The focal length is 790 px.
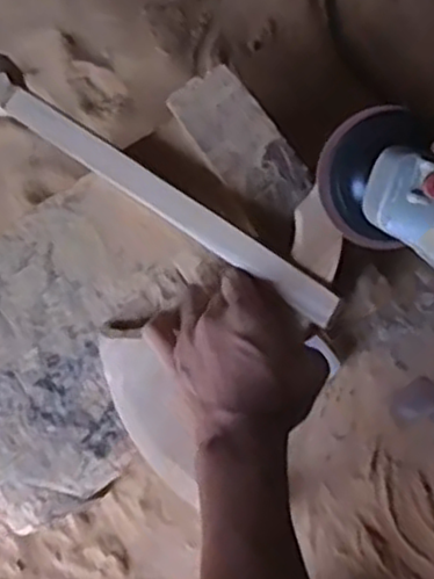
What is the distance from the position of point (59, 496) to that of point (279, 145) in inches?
12.06

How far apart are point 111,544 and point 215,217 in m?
0.336

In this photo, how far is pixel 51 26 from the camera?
83.2 cm

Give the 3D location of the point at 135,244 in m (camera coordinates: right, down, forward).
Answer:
(-0.063, -0.037, 0.628)

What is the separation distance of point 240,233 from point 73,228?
14.4 cm

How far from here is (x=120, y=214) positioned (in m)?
0.633

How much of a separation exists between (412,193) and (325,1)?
443 mm

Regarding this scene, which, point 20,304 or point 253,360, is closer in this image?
point 253,360

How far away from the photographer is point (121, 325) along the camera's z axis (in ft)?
2.026

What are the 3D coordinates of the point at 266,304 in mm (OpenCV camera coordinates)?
(36, 9, 562)

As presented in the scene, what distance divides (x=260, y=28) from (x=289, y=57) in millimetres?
45

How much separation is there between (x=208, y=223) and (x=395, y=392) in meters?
0.276

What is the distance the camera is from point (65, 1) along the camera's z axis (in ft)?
2.739

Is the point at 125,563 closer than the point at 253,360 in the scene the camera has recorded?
No

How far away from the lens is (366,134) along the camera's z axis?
0.516m

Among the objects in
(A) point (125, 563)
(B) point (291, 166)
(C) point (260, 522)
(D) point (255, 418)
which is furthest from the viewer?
(A) point (125, 563)

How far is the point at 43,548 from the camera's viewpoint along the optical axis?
75.8 cm

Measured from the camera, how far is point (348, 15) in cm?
80.3

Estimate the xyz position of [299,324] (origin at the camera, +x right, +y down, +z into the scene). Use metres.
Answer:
(0.060, 0.023, 0.567)

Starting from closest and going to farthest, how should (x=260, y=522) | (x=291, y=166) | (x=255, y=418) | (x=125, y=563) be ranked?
(x=260, y=522), (x=255, y=418), (x=291, y=166), (x=125, y=563)

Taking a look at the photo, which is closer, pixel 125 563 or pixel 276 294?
pixel 276 294

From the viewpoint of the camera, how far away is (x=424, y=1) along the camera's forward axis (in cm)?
77.6

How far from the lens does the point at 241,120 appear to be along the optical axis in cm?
62.2
